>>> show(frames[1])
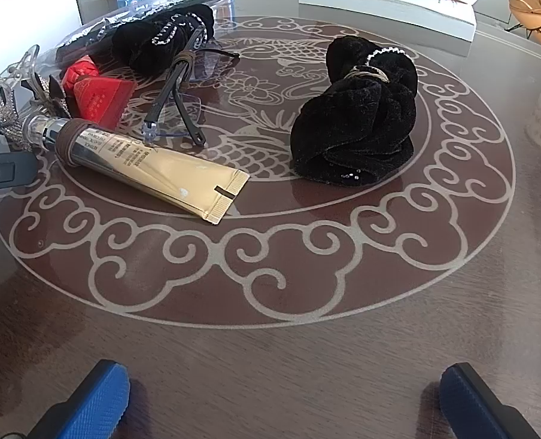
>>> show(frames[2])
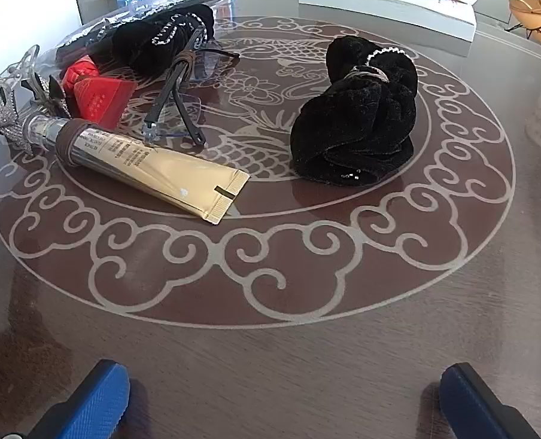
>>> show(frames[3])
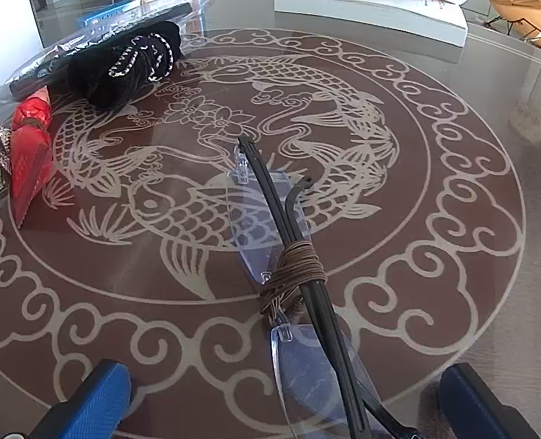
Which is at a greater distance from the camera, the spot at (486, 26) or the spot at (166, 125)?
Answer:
The spot at (486, 26)
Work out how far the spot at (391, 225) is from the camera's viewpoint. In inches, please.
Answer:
Approximately 6.0 inches
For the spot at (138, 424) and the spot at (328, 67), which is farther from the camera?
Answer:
The spot at (328, 67)
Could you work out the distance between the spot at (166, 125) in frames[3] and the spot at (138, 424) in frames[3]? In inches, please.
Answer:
Approximately 6.4 inches
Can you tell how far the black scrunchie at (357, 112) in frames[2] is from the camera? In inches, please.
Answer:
Approximately 5.8 inches
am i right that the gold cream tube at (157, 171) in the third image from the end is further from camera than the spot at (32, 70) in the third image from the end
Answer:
No
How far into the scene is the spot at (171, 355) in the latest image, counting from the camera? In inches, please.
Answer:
Approximately 4.6 inches
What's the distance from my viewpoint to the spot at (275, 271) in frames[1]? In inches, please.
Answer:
Approximately 5.4 inches
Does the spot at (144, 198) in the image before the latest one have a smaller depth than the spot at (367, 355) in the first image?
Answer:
No
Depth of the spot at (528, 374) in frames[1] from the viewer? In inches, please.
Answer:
Approximately 4.1 inches
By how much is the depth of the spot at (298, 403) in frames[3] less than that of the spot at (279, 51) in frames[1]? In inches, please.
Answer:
6.8 inches
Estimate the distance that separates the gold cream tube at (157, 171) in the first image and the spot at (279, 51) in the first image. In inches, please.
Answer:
Approximately 6.8 inches
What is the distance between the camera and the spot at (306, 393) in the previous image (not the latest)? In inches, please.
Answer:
Approximately 4.2 inches
